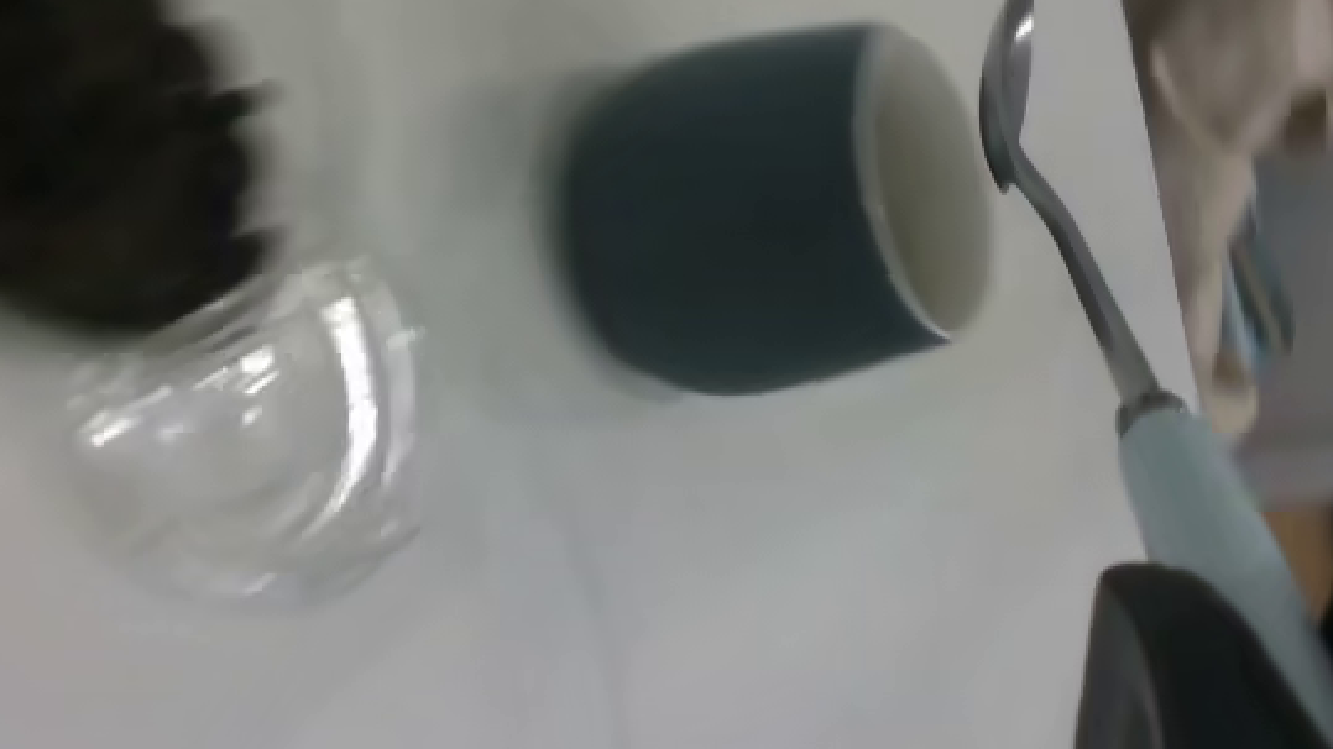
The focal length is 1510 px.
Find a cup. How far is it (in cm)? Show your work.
Position in the image: (775, 196)
Opposite edges: (740, 40), (808, 379)
Size in the image = sqrt((808 - 740)^2 + (379 - 40)^2) = 346 px
Real size ≈ 8.9 cm
Distance from the camera = focal length * real size / size in the image = 1510 * 8.9 / 346 = 38.8 cm
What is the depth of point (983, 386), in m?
0.629
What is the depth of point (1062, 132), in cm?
75.7
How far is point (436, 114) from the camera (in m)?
0.357
